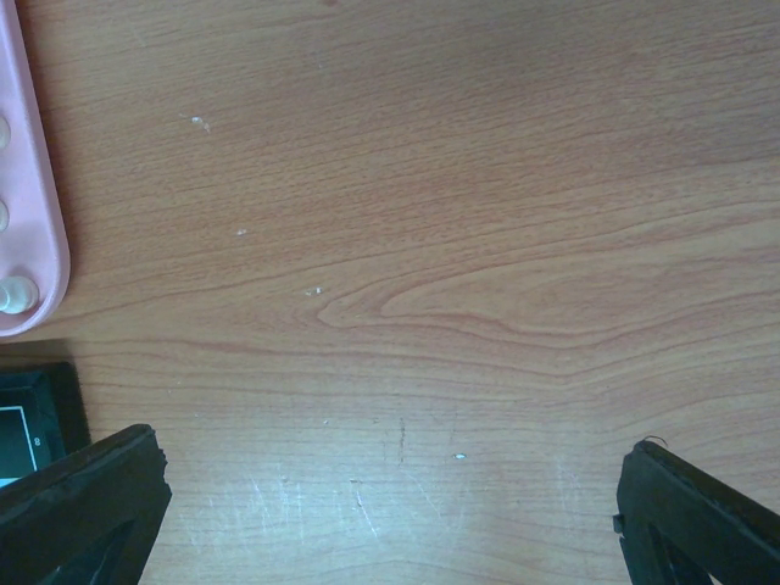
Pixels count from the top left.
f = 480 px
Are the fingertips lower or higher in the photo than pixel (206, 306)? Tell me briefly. In the photo, the fingertips appear lower than pixel (206, 306).
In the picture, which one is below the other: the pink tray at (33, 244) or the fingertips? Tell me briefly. In the picture, the fingertips are below the pink tray at (33, 244).
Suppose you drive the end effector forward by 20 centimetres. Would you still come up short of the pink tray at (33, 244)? no
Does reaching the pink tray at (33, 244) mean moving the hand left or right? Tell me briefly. The pink tray at (33, 244) is positioned to the gripper's left.
